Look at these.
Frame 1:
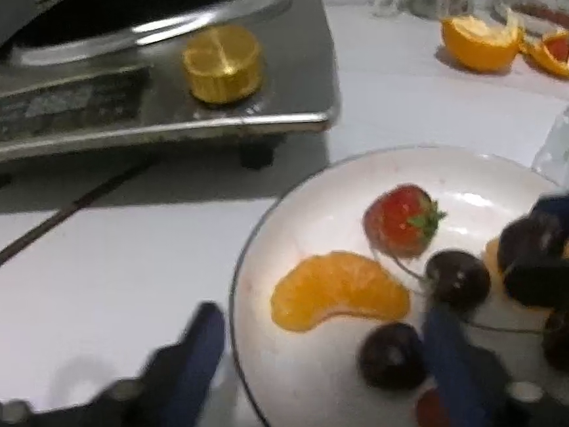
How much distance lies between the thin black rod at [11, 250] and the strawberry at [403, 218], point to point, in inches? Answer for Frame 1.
9.3 in

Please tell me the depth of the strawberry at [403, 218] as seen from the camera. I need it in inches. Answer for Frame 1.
6.9 in

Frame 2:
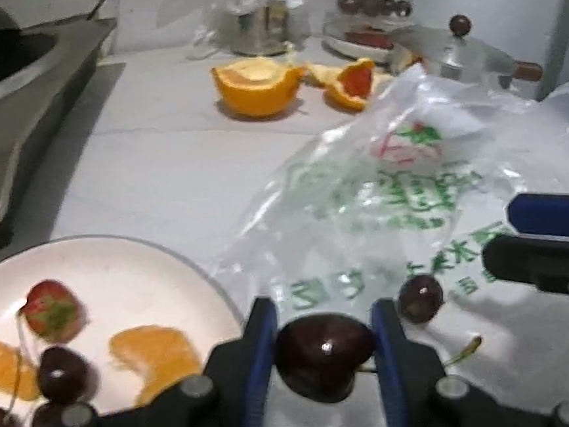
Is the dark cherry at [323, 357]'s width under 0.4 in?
no

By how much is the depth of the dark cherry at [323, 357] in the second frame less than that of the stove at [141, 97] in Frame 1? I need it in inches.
3.6 in

